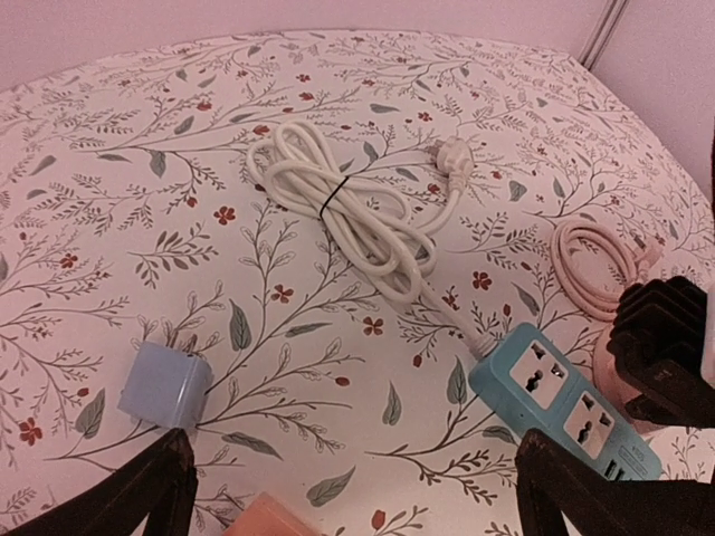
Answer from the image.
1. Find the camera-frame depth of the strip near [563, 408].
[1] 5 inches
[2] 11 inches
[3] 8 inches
3
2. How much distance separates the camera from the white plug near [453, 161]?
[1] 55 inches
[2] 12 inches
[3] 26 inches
2
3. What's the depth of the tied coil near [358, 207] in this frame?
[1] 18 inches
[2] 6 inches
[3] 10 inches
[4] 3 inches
3
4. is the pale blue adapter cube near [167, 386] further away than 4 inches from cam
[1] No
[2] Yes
2
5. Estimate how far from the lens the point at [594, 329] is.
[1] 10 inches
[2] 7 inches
1
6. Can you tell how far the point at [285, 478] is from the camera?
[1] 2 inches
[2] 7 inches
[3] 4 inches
2
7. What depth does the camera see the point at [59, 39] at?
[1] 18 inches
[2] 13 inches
2
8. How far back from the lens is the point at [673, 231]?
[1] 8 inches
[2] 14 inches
2
